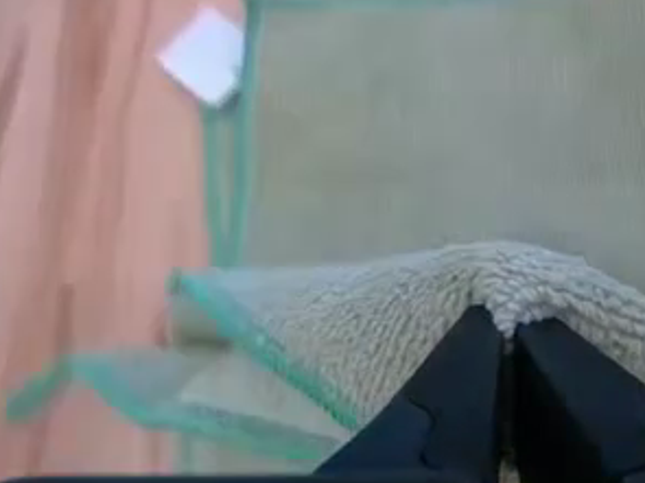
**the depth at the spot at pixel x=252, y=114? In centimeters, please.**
30.3

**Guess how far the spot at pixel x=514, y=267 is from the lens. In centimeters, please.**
10.2

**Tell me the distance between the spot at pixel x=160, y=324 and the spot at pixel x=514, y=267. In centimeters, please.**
21.0

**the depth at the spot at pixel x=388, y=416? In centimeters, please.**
7.0

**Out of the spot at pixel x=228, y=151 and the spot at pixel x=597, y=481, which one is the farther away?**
spot at pixel x=228, y=151

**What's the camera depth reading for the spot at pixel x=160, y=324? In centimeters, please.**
29.0

